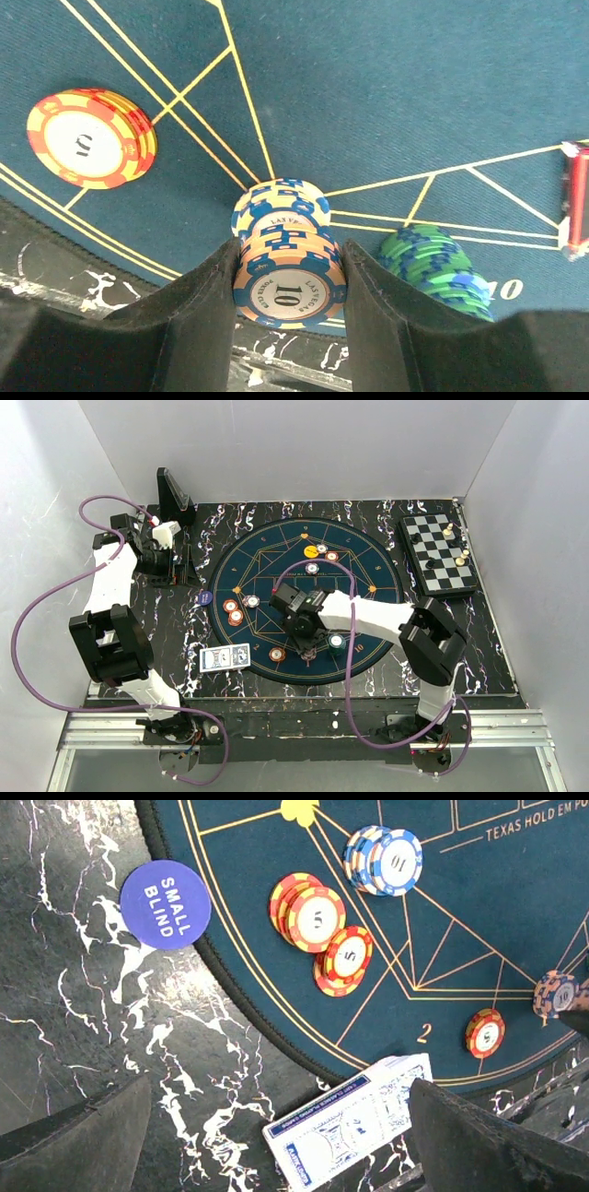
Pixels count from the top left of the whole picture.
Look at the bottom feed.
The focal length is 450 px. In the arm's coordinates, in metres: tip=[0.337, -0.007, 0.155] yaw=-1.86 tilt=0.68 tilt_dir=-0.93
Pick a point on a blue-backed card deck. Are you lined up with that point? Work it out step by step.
Blue-backed card deck: pixel (352, 1122)
Where the gripper would land if it went straight down: (179, 992)
Gap right in the picture ≈ 0.117 m
Gap up in the picture ≈ -0.108 m
Picture right, in the arm's axes = (cos(yaw), sin(yaw)) = (cos(-1.86), sin(-1.86)) = (-0.285, -0.958)
Picture up, in the arm's axes = (-sin(yaw), cos(yaw)) = (0.958, -0.285)
Move = gap right × picture right + gap up × picture up = 0.117 × (-0.285, -0.958) + (-0.108) × (0.958, -0.285) = (-0.137, -0.081) m
New position = tip + move = (0.337, -0.007) + (-0.137, -0.081) = (0.200, -0.088) m
Distance to move = √((-0.137)² + (-0.081)²) = 0.159 m
Lined up (within 0.02 m)? 0.159 ≥ 0.02, so no
